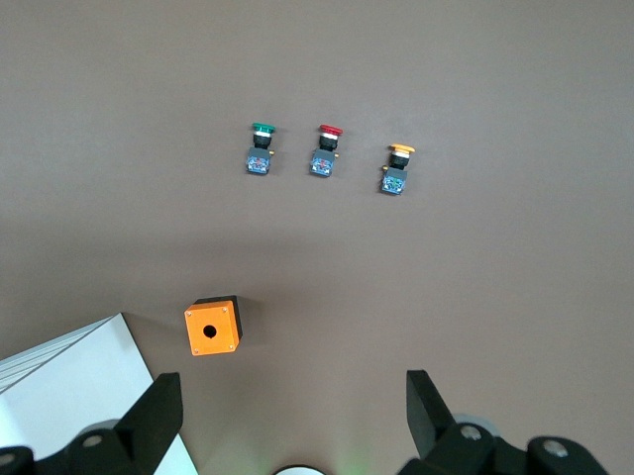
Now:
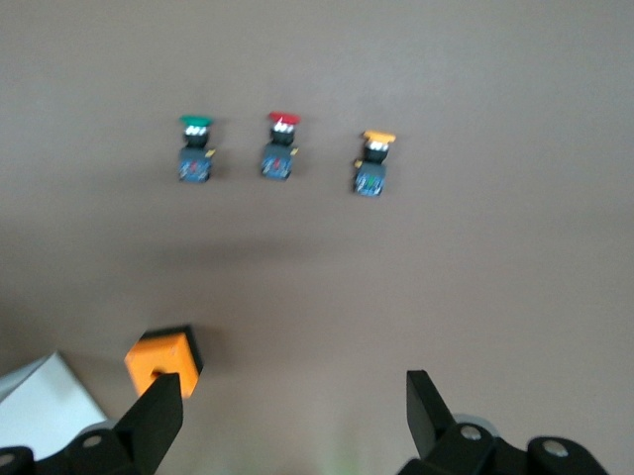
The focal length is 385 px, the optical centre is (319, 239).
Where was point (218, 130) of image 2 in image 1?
[279, 136]
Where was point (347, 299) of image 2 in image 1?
[369, 282]
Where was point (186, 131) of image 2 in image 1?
[256, 133]
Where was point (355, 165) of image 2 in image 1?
[382, 170]
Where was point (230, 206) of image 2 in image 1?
[281, 196]
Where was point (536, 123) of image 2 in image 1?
[525, 146]
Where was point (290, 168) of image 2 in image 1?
[332, 169]
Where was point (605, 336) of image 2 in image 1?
[590, 333]
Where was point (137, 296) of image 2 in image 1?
[195, 267]
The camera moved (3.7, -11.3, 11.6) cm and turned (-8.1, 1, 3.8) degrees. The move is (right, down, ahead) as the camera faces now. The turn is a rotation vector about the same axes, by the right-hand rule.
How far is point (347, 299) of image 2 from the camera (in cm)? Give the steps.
In image 1: (369, 282)
Lens distortion: small
With the camera's turn undone = (369, 282) rotated by (8.1, -1, -3.8) degrees = (363, 224)
Disparity in y = 224 - 299 = -75 px
Pixels from centre = 224 - 239 = -15 px
Depth = (focal length * move down - pixels from centre * move ahead) / disparity = (385 * (-11.3) - (-15) * 11.6) / (-75) = (-4350.5 - (-174)) / (-75) = -4176.5 / (-75) = 55.7 cm
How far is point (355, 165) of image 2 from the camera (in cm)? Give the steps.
In image 1: (382, 170)
Lens distortion: small
With the camera's turn undone = (382, 170) rotated by (8.1, -1, -3.8) degrees = (371, 108)
Disparity in y = 108 - 165 = -57 px
Pixels from centre = 108 - 239 = -131 px
Depth = (focal length * move down - pixels from centre * move ahead) / disparity = (385 * (-11.3) - (-131) * 11.6) / (-57) = (-4350.5 - (-1519.6)) / (-57) = -2830.9 / (-57) = 49.7 cm
